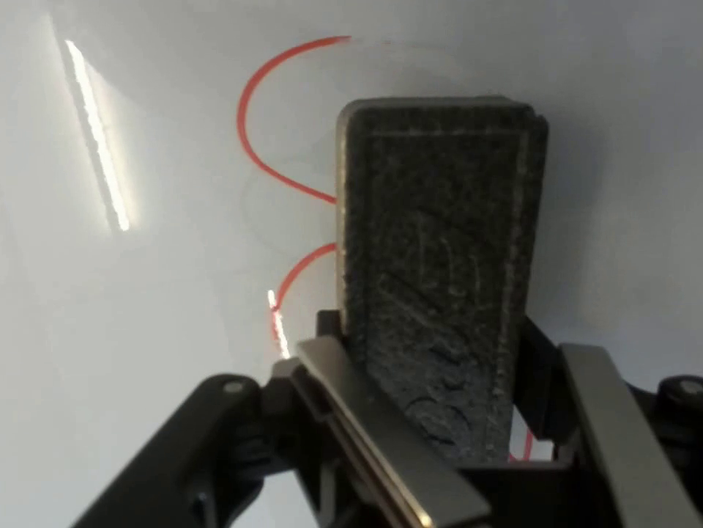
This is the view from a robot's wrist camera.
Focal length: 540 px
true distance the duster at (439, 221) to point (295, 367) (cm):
5
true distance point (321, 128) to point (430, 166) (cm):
7
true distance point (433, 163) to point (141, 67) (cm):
12
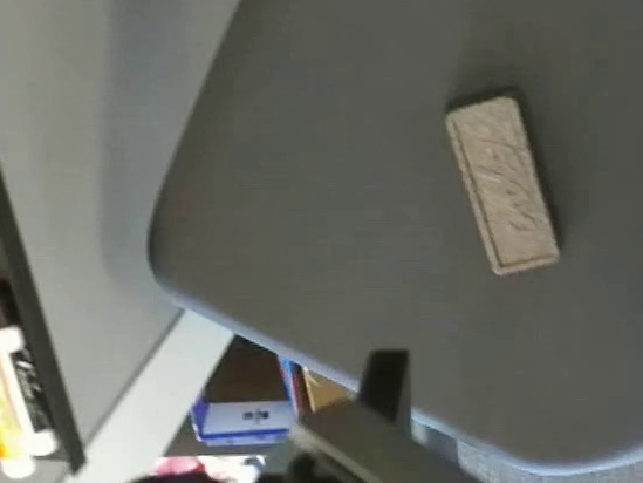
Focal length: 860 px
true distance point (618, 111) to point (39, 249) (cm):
45
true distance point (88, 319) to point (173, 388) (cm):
21
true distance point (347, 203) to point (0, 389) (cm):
25
